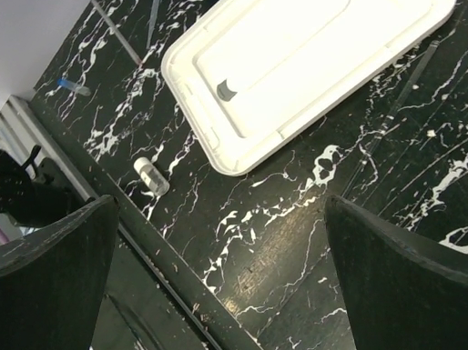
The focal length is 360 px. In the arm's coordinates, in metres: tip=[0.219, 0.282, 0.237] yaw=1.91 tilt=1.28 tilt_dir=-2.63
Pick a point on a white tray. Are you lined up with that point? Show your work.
White tray: pixel (327, 12)
Going straight down, the gripper lands at: (342, 256)
Error right in the image ≈ 0.020 m (as if seen from straight overhead; perspective puts the point's pixel left of the landing spot)
Error up in the image ≈ 0.262 m
Image right, in the arm's axes = (cos(yaw), sin(yaw)) = (cos(1.91), sin(1.91)) = (-0.333, 0.943)
Image up, in the arm's axes = (-sin(yaw), cos(yaw)) = (-0.943, -0.333)
Move = error right * image right + error up * image up = 0.020 * (-0.333, 0.943) + 0.262 * (-0.943, -0.333) = (-0.254, -0.068) m
Goal = tip + move = (0.219, 0.282) + (-0.254, -0.068) = (-0.035, 0.214) m
Length of the move = sqrt((-0.254)^2 + (-0.068)^2) = 0.263 m
Lined up (within 0.02 m)? 0.263 >= 0.02, so no
